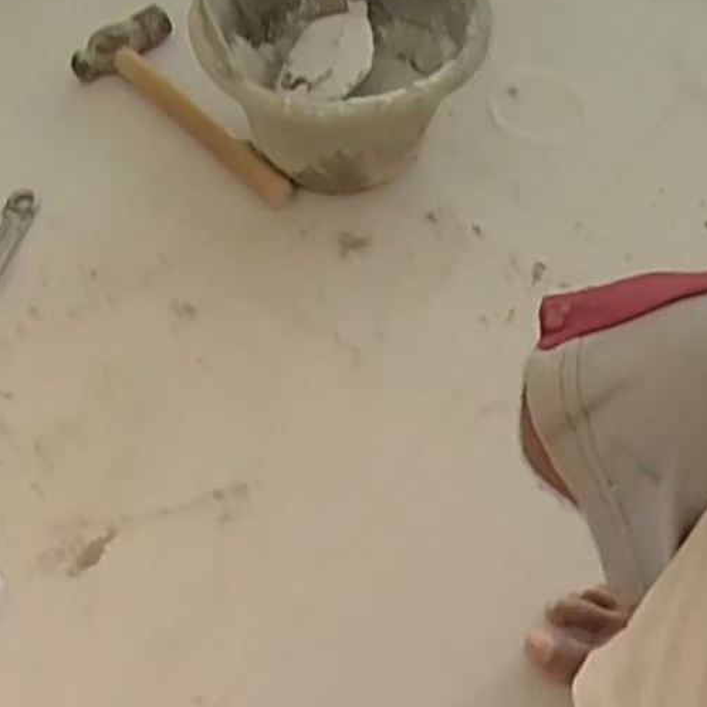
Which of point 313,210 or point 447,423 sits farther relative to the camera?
point 313,210

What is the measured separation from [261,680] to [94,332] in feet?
1.099

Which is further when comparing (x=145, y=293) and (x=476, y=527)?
(x=145, y=293)

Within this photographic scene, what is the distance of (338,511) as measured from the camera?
2.468 feet

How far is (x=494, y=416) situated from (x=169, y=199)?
370 mm

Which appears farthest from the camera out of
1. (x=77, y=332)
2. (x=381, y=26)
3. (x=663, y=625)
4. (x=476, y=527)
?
(x=381, y=26)

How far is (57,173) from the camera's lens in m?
0.914

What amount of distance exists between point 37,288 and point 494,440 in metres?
0.429

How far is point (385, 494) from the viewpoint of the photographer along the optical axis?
759 mm

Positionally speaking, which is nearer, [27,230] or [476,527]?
[476,527]

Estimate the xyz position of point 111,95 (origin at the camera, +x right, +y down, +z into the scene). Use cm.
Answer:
(-25.2, -26.9, 97.6)

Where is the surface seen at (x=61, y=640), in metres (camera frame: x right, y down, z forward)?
(-0.213, 0.210, 0.689)

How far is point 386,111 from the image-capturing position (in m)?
0.769

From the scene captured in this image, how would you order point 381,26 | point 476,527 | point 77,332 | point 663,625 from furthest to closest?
point 381,26, point 77,332, point 476,527, point 663,625

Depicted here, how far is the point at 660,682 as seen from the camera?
296 millimetres

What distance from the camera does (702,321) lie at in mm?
320

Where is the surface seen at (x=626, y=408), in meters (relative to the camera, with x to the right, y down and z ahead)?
(0.090, 0.018, 0.318)

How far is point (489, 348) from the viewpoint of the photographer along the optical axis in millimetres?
822

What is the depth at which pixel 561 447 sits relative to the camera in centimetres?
33.9

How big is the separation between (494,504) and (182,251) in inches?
14.14

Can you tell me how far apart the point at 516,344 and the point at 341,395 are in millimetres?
156

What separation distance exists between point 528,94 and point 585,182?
145 millimetres

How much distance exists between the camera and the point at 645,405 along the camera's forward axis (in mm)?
318
